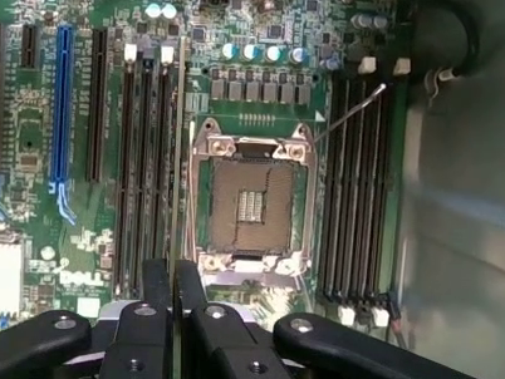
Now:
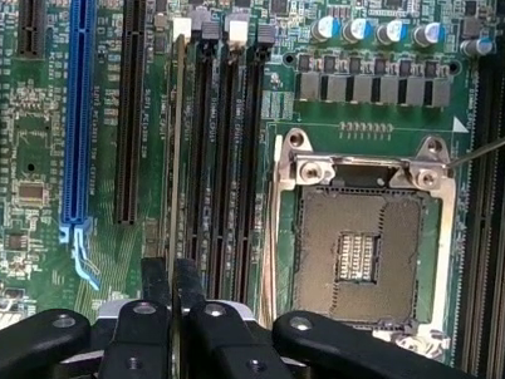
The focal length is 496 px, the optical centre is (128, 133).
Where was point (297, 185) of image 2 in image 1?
[210, 156]
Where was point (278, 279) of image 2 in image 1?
[197, 221]
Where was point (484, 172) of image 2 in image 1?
[335, 148]
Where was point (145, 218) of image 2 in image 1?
[107, 179]
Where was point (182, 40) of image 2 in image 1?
[130, 59]
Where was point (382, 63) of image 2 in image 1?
[267, 74]
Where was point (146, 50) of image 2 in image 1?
[108, 65]
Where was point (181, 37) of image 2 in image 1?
[129, 57]
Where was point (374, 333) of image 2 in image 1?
[263, 257]
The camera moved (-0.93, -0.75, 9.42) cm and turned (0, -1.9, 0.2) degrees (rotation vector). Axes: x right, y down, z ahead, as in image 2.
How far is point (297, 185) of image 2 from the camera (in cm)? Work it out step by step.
In image 1: (210, 156)
Lens distortion: small
With the camera's turn undone = (210, 156) rotated by (0, 1.9, -0.2) degrees = (227, 156)
Parallax in x = 227 − 297 = -70 px
Pixels from centre = 227 − 128 = 99 px
Depth = (focal length × move right − pixels from centre × move ahead) / parallax = (496 × (-0.93) − 99 × 9.42) / (-70) = (-461.28 − 932.58) / (-70) = -1393.86 / (-70) = 19.9 cm
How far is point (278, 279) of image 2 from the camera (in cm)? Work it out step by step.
In image 1: (197, 221)
Lens distortion: small
With the camera's turn undone = (197, 221) rotated by (0, 1.9, -0.2) degrees = (214, 221)
Parallax in x = 214 − 278 = -64 px
Pixels from centre = 214 − 128 = 86 px
Depth = (focal length × move right − pixels from centre × move ahead) / parallax = (496 × (-0.93) − 86 × 9.42) / (-64) = (-461.28 − 810.12) / (-64) = -1271.4 / (-64) = 19.9 cm
